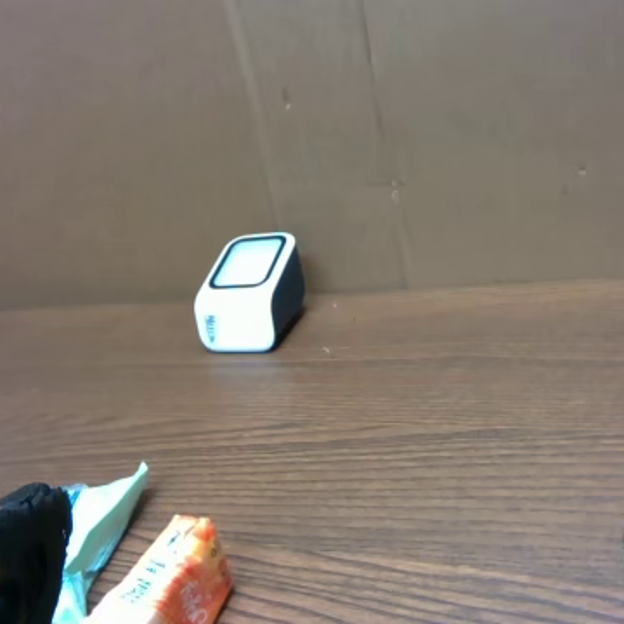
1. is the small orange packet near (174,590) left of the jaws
Yes
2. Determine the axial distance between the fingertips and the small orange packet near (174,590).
The small orange packet near (174,590) is 11.4 cm ahead.
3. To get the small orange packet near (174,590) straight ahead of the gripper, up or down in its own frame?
To aim directly at the small orange packet near (174,590), the end effector must shift, in its own frame, down.
